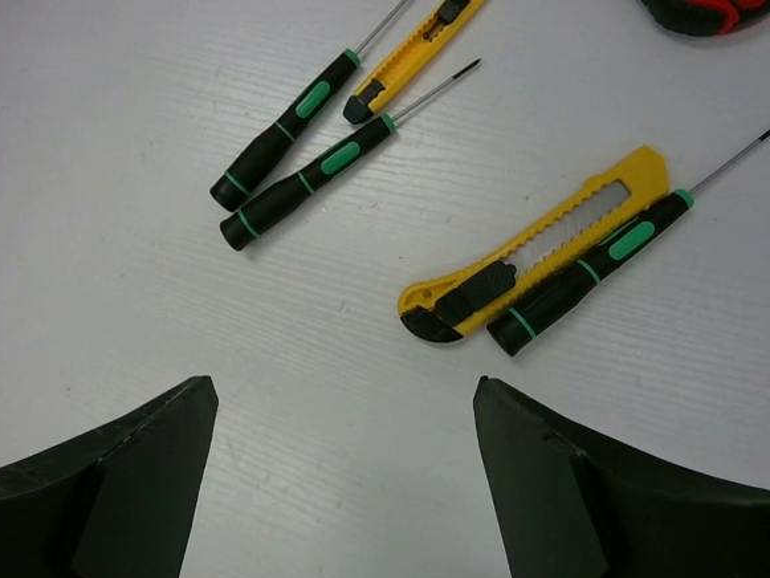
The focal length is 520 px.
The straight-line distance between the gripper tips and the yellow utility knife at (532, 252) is thirteen centimetres.
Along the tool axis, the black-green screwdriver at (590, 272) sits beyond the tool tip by seven centimetres.
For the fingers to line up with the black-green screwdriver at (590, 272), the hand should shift ten centimetres to the right.
